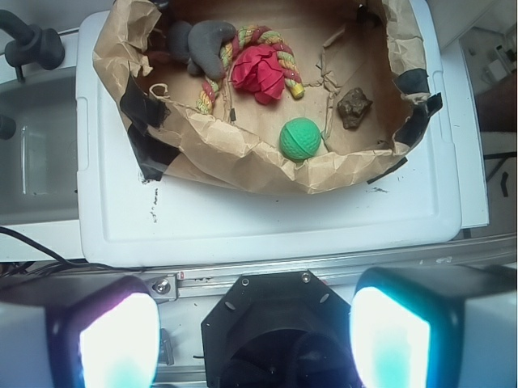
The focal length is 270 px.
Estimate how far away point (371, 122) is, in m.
0.291
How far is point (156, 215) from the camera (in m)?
0.281
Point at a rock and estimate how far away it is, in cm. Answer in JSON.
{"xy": [355, 108], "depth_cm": 26.6}
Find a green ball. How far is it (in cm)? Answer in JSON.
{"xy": [301, 139], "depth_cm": 26.4}
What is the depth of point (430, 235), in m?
0.275
